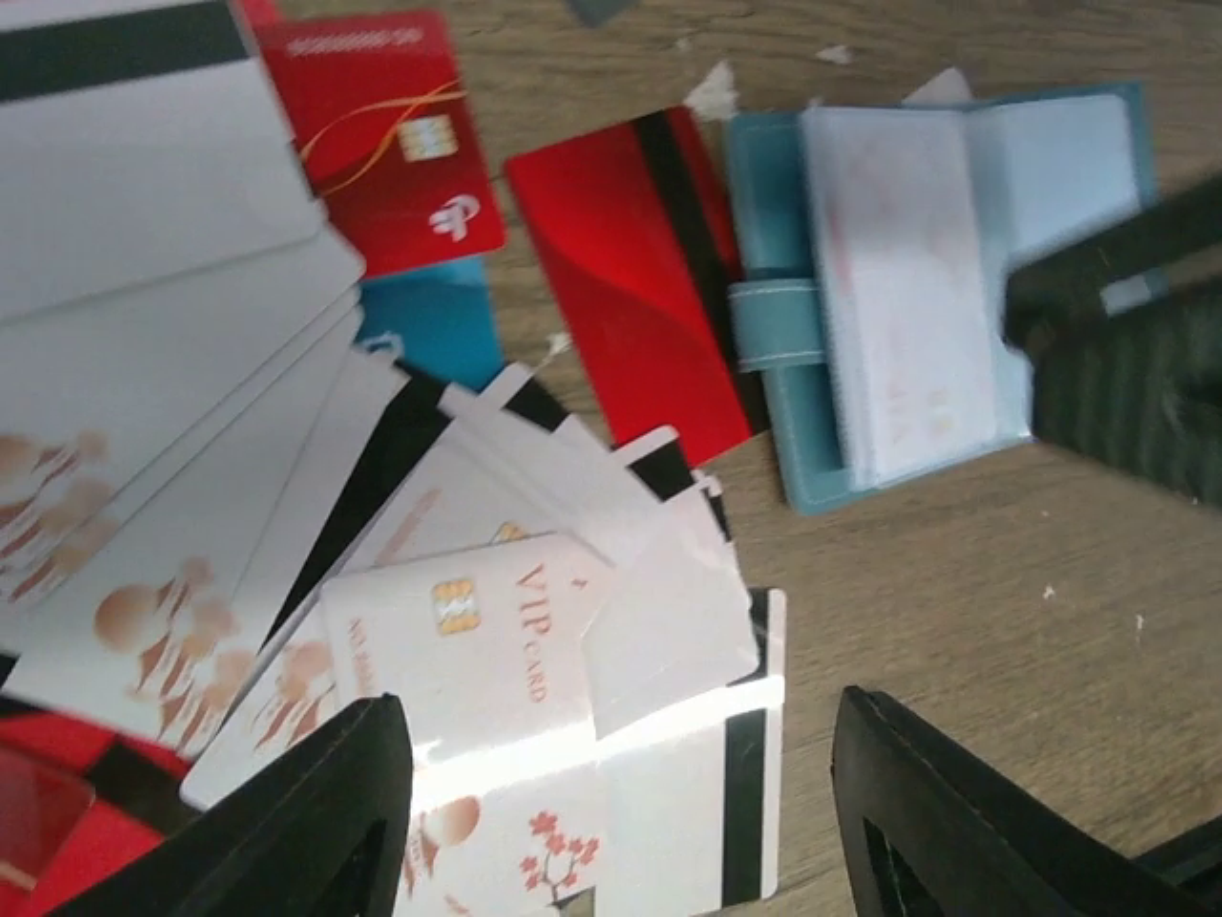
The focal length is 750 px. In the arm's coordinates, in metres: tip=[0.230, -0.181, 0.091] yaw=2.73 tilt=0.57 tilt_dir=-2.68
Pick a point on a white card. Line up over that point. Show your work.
White card: at (138, 648)
Going straight down, the gripper lands at: (492, 619)
Gap right in the image ≈ -0.069 m
Gap up in the image ≈ 0.000 m
Image right, in the arm's axes = (cos(yaw), sin(yaw)) = (cos(2.73), sin(2.73)) = (-0.916, 0.400)
Image up, in the arm's axes = (-sin(yaw), cos(yaw)) = (-0.400, -0.916)
Move = gap right × image right + gap up × image up = -0.069 × (-0.916, 0.400) + 0.000 × (-0.400, -0.916) = (0.063, -0.028) m
Target = tip + move = (0.230, -0.181) + (0.063, -0.028) = (0.293, -0.209) m
Length of the move = √(0.063² + (-0.028)²) = 0.069 m
Already lined up (within 0.02 m)? 0.069 ≥ 0.02, so no
